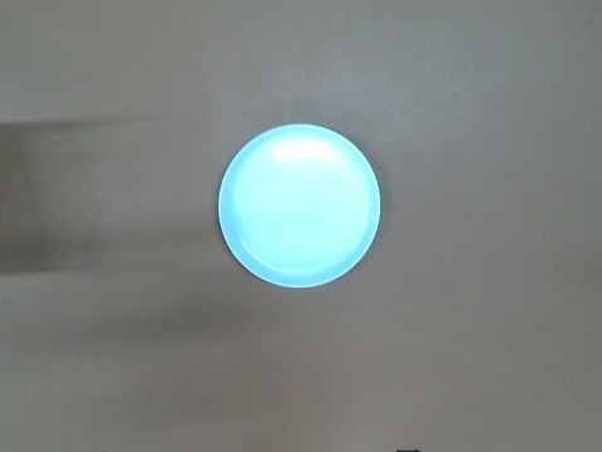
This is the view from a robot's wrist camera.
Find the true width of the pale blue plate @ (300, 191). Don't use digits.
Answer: nineteen centimetres
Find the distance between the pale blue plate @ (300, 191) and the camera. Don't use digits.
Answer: fifty-seven centimetres
